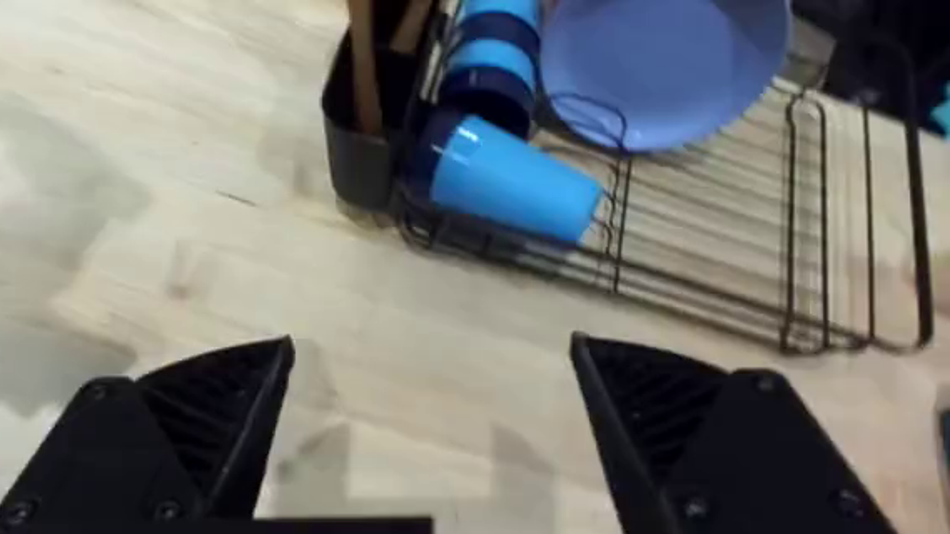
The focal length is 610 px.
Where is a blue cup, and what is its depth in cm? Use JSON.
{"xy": [476, 172], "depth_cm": 40.5}
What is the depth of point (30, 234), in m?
0.433
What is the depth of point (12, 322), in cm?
41.2
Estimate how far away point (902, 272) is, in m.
0.570
